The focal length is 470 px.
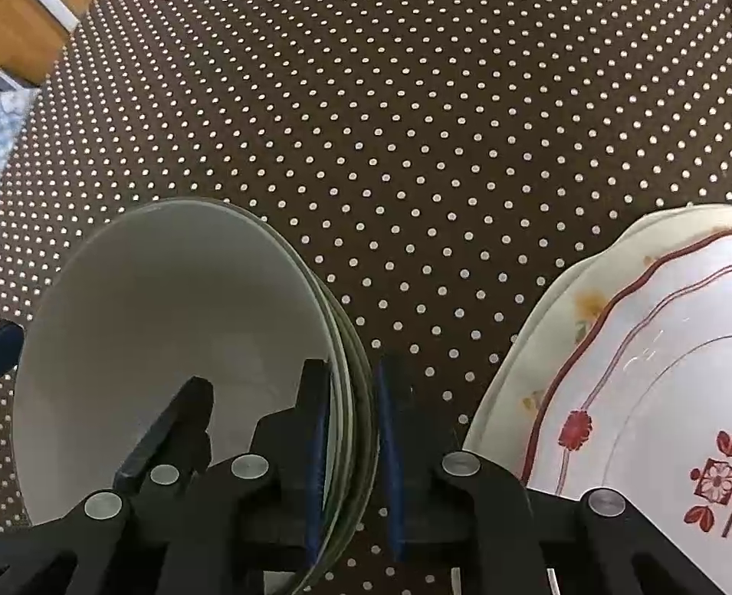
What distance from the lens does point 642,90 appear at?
200 millimetres

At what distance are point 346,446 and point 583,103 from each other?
0.653ft

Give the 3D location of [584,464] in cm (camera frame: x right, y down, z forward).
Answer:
(6.6, 5.1, 12.6)

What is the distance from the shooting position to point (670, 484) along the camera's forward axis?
0.131m

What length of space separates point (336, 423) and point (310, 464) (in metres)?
0.022

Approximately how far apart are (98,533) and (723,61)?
1.087 feet

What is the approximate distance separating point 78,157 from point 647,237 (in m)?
0.331

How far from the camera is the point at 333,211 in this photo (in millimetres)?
216

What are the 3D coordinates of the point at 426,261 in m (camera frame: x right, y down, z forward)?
(0.026, -0.015, 0.200)

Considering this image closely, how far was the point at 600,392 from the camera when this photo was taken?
127mm

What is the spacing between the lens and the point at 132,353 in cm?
14.1

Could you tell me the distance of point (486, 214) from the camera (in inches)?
7.87

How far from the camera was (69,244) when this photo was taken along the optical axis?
0.253 meters

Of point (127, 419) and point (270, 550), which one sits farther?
point (127, 419)

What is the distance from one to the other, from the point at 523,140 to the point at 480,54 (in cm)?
6.0

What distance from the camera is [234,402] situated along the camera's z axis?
0.488 ft

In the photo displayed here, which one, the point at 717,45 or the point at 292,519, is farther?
the point at 717,45

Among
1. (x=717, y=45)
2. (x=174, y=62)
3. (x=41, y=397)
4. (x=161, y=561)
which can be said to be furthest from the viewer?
(x=174, y=62)

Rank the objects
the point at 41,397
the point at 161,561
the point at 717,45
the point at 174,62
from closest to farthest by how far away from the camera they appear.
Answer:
the point at 161,561
the point at 41,397
the point at 717,45
the point at 174,62

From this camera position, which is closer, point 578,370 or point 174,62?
point 578,370

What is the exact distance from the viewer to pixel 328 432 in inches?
3.77

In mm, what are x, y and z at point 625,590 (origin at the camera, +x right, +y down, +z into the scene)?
(37, 43, 51)

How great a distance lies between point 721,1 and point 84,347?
0.395m
